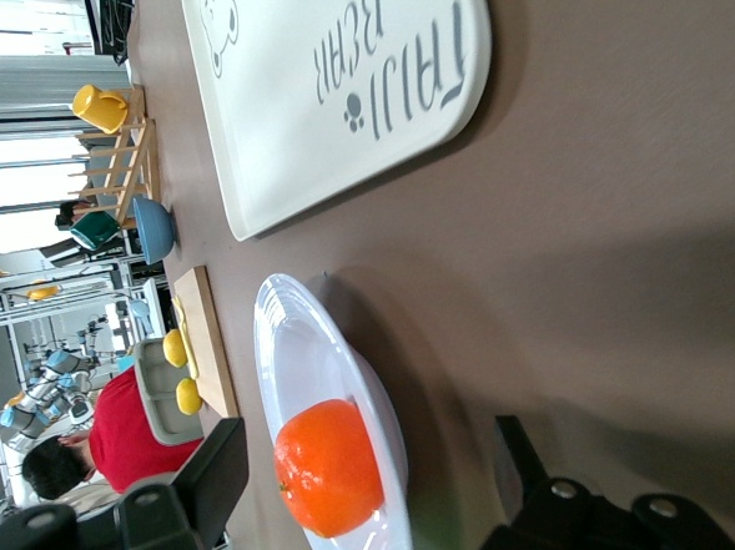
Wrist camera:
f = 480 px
Hey, the gripper's getting a bit close to the orange near (326, 465) — which way should it scoot sideways to line up?
[a] left
[b] right

[a] left

Which way in the image should the gripper move, vertically, to back off from the orange near (326, 465)? Pick up or down.
[a] down
[b] up

[b] up

Measured directly from the gripper's fingertips, is the plate near (308, 366) more than 50 centimetres away?
[a] Yes
[b] No

[b] No

